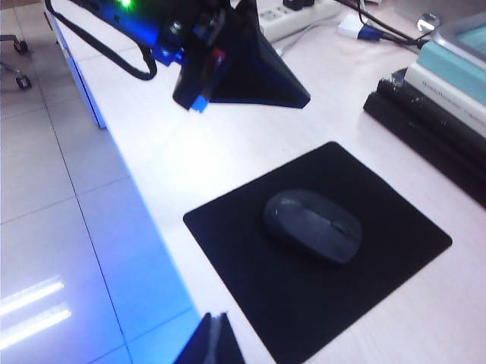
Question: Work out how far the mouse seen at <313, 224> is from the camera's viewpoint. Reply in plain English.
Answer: About 32.6 cm from the camera.

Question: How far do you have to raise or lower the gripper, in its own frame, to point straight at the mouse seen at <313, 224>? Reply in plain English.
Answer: You'd move 12.4 cm down.

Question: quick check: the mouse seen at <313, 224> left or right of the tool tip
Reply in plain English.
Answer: The answer is right.

